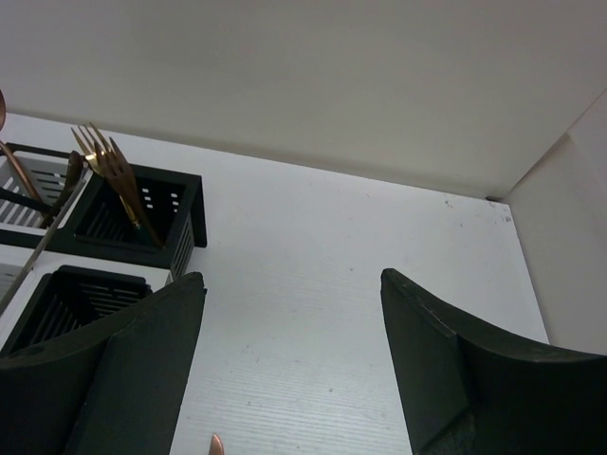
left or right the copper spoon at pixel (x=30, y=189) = left
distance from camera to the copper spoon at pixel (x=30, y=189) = 35.2 cm
